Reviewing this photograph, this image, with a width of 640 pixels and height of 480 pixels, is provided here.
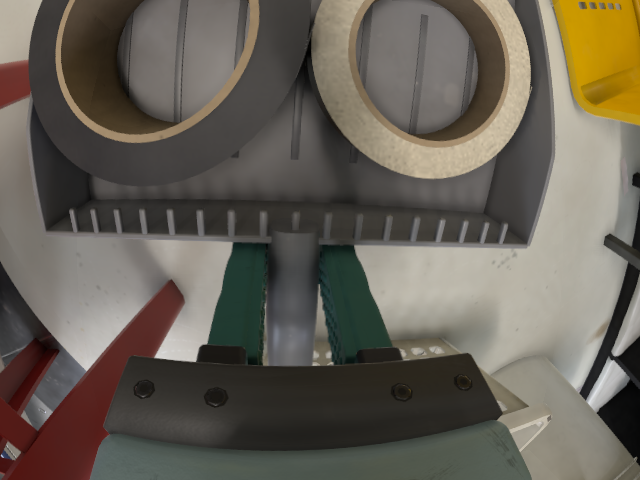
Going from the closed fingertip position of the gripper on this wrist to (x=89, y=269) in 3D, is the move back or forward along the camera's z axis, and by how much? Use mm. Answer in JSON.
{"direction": "forward", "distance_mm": 111}

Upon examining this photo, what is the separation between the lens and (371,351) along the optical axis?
0.078m

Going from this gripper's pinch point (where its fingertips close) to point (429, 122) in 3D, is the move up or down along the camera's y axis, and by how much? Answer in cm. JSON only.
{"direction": "up", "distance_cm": 5.2}

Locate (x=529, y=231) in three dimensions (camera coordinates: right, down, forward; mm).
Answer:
(109, -4, 136)

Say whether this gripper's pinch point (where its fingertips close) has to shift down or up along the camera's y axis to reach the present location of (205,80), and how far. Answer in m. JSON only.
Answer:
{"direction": "up", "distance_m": 0.066}

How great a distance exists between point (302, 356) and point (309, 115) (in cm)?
11.6

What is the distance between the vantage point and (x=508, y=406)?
0.241 meters

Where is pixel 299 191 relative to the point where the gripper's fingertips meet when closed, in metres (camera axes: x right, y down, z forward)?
(0.005, -0.015, -0.008)

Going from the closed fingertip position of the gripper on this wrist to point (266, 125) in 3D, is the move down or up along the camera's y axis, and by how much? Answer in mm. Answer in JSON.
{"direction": "up", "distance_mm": 45}

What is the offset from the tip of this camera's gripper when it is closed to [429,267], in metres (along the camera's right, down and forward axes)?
(0.137, 0.041, 0.162)

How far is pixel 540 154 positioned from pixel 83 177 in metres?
0.243

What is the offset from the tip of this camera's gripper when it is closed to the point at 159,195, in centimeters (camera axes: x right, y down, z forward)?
(-7.1, -1.4, -1.7)

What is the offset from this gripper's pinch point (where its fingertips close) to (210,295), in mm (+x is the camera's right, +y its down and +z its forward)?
(-100, 69, 143)

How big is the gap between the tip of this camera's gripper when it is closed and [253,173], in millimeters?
33

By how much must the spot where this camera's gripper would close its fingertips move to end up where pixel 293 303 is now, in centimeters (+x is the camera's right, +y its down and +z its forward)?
(0.5, 3.7, -4.0)

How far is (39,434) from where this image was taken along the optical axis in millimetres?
96

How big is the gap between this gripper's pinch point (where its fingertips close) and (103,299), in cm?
28.2

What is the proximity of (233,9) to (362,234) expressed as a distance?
123 mm

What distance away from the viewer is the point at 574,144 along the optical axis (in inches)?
11.16

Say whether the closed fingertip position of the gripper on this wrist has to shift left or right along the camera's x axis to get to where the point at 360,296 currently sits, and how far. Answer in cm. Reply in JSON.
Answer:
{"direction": "right", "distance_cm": 2.9}
